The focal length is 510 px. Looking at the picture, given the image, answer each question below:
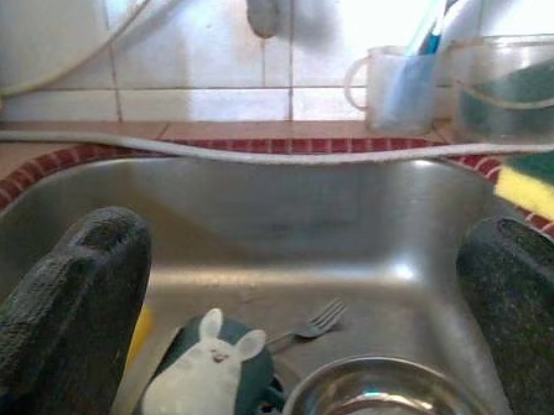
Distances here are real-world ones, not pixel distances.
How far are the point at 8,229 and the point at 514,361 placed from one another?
0.386m

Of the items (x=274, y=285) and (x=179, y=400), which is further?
(x=274, y=285)

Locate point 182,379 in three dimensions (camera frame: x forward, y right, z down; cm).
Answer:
(32.9, -6.2, 11.4)

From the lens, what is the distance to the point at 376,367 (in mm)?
388

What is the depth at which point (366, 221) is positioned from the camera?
0.494m

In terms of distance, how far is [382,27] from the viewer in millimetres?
506

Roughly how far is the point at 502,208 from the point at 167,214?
303 millimetres

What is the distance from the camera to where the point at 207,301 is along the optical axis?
0.504 meters

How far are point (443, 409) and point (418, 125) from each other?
25.6 centimetres

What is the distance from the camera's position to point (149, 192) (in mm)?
486

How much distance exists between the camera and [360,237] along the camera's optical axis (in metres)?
0.503

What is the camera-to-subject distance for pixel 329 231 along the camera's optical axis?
0.502m

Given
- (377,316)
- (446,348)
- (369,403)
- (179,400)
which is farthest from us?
(377,316)

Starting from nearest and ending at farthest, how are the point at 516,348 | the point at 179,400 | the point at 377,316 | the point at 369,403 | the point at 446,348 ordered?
the point at 516,348 → the point at 179,400 → the point at 369,403 → the point at 446,348 → the point at 377,316

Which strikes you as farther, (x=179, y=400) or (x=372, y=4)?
(x=372, y=4)

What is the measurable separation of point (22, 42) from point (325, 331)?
16.79 inches

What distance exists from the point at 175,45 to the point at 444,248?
0.338 meters

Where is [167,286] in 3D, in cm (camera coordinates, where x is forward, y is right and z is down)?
(51.0, -11.2, 8.1)

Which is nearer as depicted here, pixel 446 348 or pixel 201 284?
pixel 446 348

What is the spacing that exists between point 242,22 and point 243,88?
67 mm

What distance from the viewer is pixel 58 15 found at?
0.503m

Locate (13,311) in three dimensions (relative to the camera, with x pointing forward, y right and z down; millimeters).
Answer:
(64, -34, 14)

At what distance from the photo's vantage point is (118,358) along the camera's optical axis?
8.7 centimetres
